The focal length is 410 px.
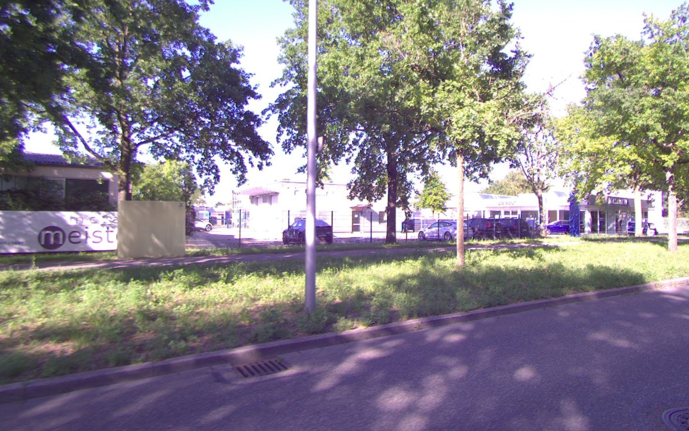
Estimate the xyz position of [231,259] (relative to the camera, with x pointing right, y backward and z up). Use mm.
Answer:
(-3054, -11022, -1149)

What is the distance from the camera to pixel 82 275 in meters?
8.54

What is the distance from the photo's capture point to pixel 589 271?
9.25 metres

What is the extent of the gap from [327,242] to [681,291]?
1345cm

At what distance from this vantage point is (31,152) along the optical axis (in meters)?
22.2

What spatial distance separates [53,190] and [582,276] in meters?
22.6

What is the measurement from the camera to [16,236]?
1602 centimetres

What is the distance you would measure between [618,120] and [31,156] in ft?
87.8

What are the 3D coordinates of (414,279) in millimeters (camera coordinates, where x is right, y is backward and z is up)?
(1389, -8084, -1234)

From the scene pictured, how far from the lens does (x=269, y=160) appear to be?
1723 centimetres

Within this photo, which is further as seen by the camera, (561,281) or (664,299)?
(561,281)

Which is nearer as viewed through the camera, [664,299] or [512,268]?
[664,299]

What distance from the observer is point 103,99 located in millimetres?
13074

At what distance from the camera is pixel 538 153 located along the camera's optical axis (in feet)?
89.2

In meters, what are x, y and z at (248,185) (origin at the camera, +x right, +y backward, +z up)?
(-9.17, -39.07, 2.79)

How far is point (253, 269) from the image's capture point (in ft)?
30.9

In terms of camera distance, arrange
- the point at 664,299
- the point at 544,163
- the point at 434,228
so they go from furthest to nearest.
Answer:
the point at 434,228
the point at 544,163
the point at 664,299

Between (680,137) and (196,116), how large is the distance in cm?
1960

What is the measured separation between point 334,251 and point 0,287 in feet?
27.2

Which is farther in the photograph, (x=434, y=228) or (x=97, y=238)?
(x=434, y=228)

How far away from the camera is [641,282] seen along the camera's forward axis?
897cm

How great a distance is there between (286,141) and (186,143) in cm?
429

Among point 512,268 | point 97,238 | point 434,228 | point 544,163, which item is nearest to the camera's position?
point 512,268
